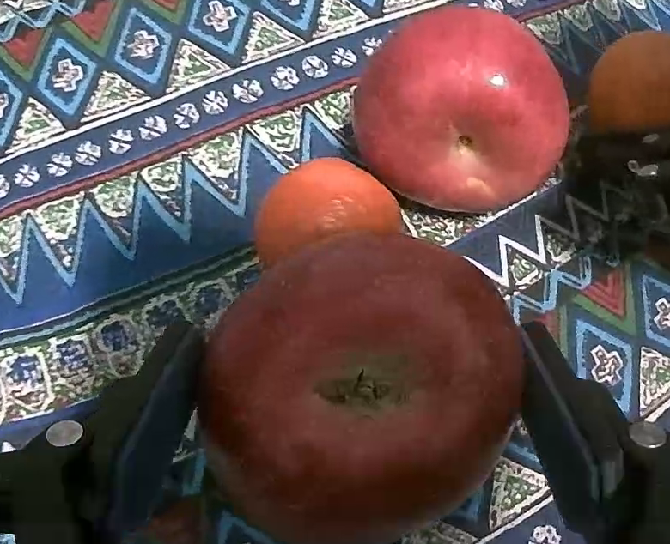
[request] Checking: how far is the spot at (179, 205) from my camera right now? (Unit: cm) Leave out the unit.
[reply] 19
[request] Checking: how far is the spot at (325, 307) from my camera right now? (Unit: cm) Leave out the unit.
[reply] 10
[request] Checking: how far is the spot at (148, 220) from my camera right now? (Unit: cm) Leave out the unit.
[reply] 19
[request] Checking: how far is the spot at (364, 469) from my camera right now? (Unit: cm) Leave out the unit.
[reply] 9
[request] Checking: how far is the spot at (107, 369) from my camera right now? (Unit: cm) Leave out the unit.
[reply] 17
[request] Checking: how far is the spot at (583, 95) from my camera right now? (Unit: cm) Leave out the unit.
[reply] 22
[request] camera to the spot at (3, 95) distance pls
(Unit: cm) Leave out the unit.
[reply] 19
